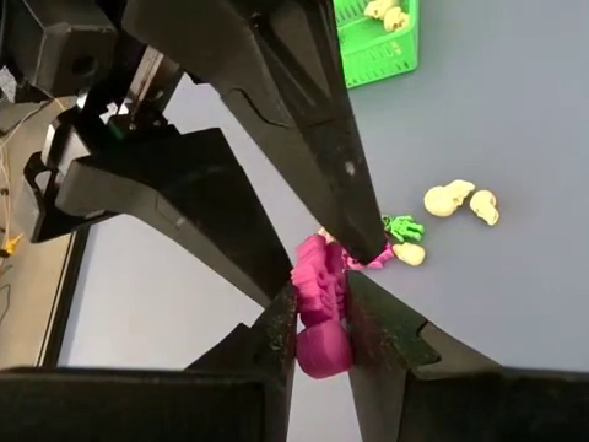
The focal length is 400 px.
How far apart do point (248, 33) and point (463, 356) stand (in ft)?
0.24

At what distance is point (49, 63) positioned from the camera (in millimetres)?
105

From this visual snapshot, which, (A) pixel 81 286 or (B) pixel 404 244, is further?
(A) pixel 81 286

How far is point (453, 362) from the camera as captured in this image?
62 mm

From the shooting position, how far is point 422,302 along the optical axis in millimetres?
282

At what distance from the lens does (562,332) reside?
235mm

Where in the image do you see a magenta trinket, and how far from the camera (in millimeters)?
(320, 316), 95 millimeters

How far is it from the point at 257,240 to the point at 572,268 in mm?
214

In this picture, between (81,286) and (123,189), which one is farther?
(81,286)

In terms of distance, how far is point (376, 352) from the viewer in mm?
74

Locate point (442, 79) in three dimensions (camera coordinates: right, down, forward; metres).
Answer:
(0.124, -0.120, 0.345)

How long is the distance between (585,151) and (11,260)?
3.04 m

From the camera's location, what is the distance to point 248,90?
3.54 inches

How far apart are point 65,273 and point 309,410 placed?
1.342 feet

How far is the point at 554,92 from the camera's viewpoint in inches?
11.45

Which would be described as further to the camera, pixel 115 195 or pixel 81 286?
pixel 81 286

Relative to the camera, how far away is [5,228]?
2.64 m

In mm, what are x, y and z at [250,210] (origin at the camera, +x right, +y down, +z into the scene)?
(-15, -3, 133)
